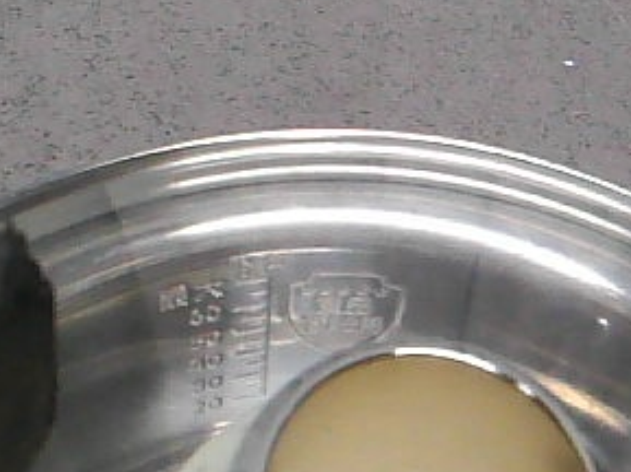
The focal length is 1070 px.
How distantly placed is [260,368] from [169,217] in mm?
46

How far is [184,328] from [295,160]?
45 millimetres

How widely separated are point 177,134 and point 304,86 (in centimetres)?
6.2

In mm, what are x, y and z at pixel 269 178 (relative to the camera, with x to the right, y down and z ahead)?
(-10, -13, 242)

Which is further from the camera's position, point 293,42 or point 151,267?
point 293,42

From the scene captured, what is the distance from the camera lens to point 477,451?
128mm

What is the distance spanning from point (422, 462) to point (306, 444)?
1.3 centimetres

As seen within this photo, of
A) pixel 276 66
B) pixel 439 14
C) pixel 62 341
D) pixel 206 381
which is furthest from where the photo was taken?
pixel 439 14

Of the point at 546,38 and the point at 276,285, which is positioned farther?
the point at 546,38

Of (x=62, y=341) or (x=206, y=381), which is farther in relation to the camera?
(x=206, y=381)

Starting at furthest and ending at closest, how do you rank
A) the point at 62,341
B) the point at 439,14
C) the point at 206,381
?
the point at 439,14
the point at 206,381
the point at 62,341

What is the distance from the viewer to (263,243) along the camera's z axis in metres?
0.244

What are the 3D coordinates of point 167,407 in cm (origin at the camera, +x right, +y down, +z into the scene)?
(-3.4, 3.8, 25.9)

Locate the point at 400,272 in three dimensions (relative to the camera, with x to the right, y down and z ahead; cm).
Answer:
(2.0, 0.8, 24.8)

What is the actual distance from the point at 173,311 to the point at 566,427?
12.8cm

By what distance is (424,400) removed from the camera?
13.3 cm

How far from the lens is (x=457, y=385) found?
13.4 centimetres

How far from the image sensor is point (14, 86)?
45.5cm

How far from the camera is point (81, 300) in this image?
0.232 m

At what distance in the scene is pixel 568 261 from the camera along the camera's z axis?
236 mm

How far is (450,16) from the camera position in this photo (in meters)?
0.513

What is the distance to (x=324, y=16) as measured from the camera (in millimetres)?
504

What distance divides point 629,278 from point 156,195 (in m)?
0.104
